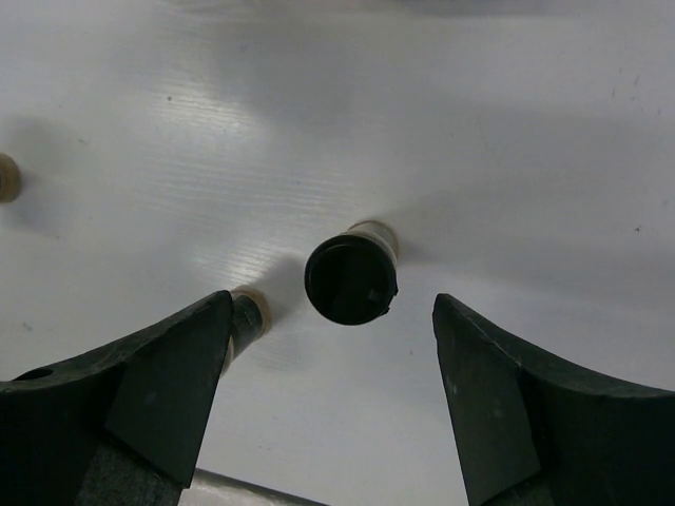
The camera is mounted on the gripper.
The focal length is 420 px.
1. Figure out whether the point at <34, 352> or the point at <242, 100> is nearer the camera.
The point at <242, 100> is closest.
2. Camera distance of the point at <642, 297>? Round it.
About 0.26 m.
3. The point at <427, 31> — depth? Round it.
Its depth is about 0.26 m.
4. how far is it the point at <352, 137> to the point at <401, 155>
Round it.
Roughly 0.03 m in a straight line.
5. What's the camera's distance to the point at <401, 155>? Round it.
It's roughly 0.27 m from the lens.
